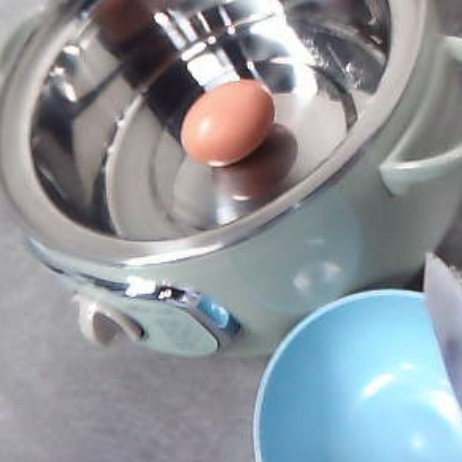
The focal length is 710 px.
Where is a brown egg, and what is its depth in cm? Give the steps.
Location: (227, 123)
Edge pixels: (183, 146), (272, 101)
Apparent size = sqrt((272 - 183)**2 + (146 - 101)**2) = 100 px
Real size ~ 5.6 cm
Distance = focal length * real size / apparent size = 710 * 5.6 / 100 = 39.8 cm
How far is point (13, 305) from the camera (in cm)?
49.9
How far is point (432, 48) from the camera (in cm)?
30.7
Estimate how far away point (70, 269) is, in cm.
33.5
